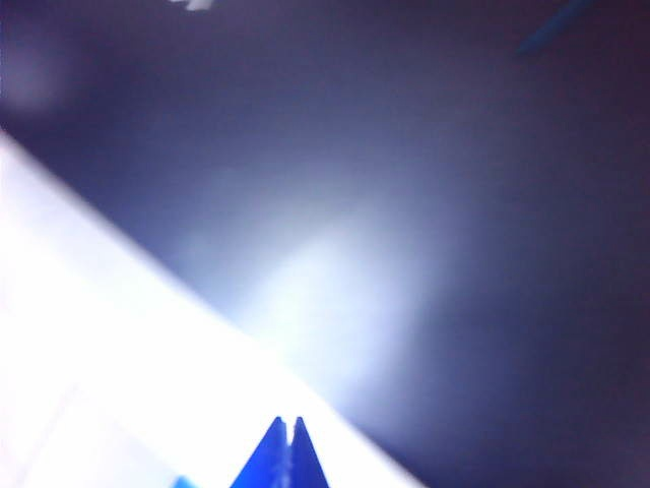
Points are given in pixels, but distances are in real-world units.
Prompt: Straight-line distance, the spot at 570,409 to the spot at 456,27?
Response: about 9.0 centimeters

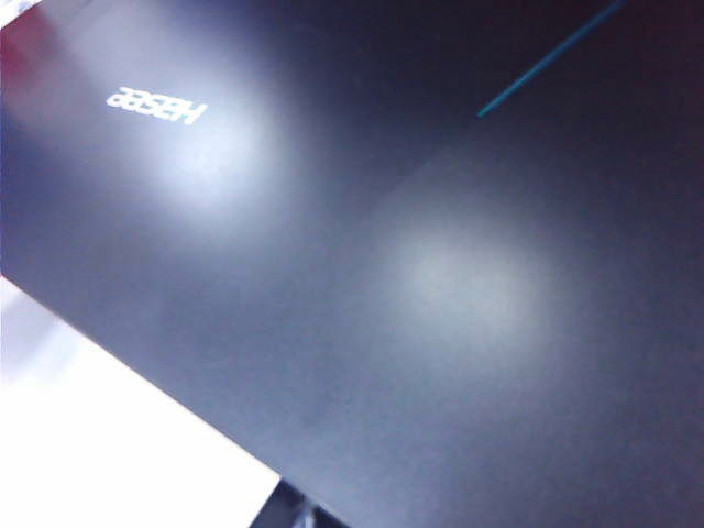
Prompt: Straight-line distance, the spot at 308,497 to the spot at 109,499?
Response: about 15.0 centimeters

